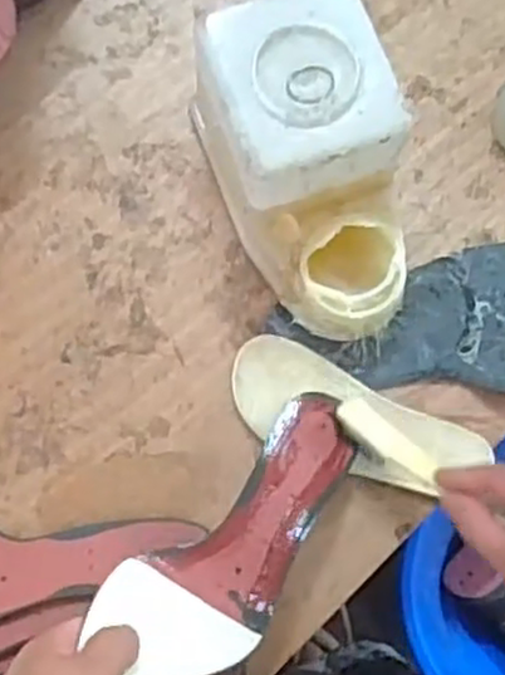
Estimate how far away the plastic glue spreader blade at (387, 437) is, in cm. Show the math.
Endpoints: (339, 405), (436, 487)
True size ≈ 8.0 cm
Apparent size = √((436 - 339)² + (487 - 405)²) = 127 px
Focal length ≈ 870 px
Distance from the camera = focal length · true size / apparent size = 870 · 8.0 / 127 = 54.8 cm
